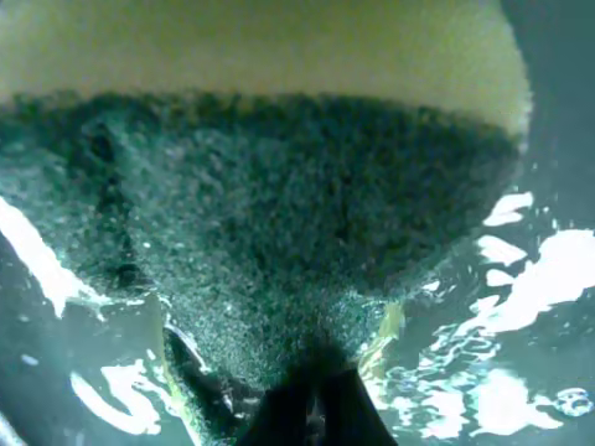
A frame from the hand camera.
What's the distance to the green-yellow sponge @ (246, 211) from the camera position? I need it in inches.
2.3 inches

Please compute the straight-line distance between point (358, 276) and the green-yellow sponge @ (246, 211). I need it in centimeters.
2.2 centimeters

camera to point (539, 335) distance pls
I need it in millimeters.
88 millimeters

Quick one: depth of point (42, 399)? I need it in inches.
4.4 inches

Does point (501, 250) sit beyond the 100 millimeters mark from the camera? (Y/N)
N

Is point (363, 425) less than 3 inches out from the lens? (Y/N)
Y

